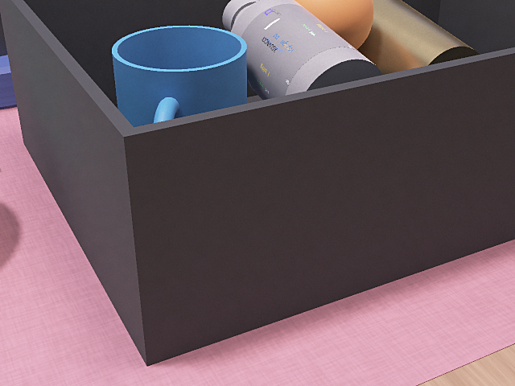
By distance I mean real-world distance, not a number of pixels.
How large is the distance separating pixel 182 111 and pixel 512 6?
32.4cm

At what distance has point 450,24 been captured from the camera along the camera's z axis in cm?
65.9

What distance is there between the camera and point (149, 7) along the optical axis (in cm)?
53.9

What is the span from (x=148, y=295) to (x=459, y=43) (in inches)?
11.53

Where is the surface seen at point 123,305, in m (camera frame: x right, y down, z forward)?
(-0.066, 0.055, 0.365)

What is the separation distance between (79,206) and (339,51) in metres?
0.17

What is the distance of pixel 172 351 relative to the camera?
353 mm

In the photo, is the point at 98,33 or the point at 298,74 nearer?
the point at 298,74

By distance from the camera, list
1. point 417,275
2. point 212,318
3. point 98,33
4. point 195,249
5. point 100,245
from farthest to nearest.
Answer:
point 98,33
point 417,275
point 100,245
point 212,318
point 195,249

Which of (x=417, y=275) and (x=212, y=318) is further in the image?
(x=417, y=275)

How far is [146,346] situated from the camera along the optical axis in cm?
34.4

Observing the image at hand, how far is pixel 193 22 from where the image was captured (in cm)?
56.0

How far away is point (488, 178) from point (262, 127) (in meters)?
0.15

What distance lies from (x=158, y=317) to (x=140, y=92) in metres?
0.13

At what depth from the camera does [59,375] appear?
0.34m

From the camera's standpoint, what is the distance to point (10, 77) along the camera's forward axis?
587 mm

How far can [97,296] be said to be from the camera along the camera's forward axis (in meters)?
0.40

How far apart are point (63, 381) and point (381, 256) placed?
17.0 cm

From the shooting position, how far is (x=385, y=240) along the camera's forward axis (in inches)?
15.26

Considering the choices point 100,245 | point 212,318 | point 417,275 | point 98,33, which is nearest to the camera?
point 212,318

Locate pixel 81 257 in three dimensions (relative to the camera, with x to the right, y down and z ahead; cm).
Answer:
(-10.0, 3.7, 42.5)

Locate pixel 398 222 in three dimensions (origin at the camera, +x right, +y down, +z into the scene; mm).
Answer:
(73, 15, 386)
